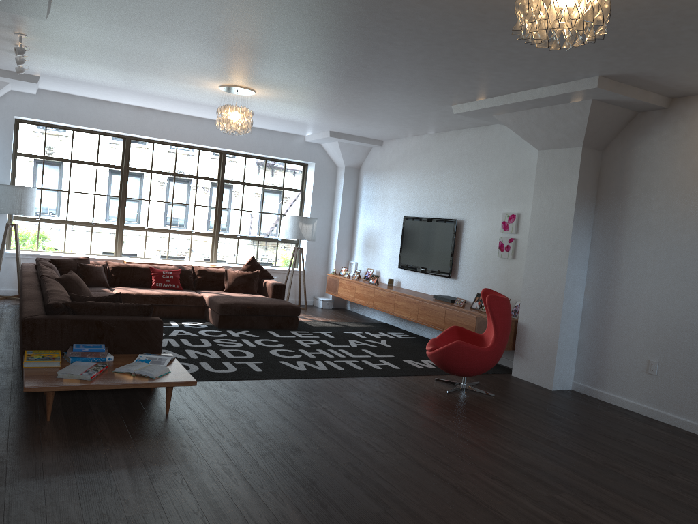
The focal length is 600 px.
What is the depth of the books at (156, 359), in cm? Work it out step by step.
Edge pixels: (135, 359), (172, 361)
Real size ≈ 29.5 cm
Apparent size = √((172 - 135)² + (361 - 359)²) = 37 px
Distance = focal length × real size / apparent size = 600 × 29.5 / 37 = 478.4 cm
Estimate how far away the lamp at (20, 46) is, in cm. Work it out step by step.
Edge pixels: (20, 33), (20, 55)
Real size ≈ 21.4 cm
Apparent size = 55 - 33 = 22 px
Distance = focal length × real size / apparent size = 600 × 21.4 / 22 = 583.6 cm
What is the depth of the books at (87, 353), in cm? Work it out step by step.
Edge pixels: (67, 351), (107, 351)
Real size ≈ 30.7 cm
Apparent size = 107 - 67 = 40 px
Distance = focal length × real size / apparent size = 600 × 30.7 / 40 = 460.5 cm
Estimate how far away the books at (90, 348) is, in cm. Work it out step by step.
Edge pixels: (72, 347), (105, 347)
Real size ≈ 25.2 cm
Apparent size = 105 - 72 = 33 px
Distance = focal length × real size / apparent size = 600 × 25.2 / 33 = 458.2 cm
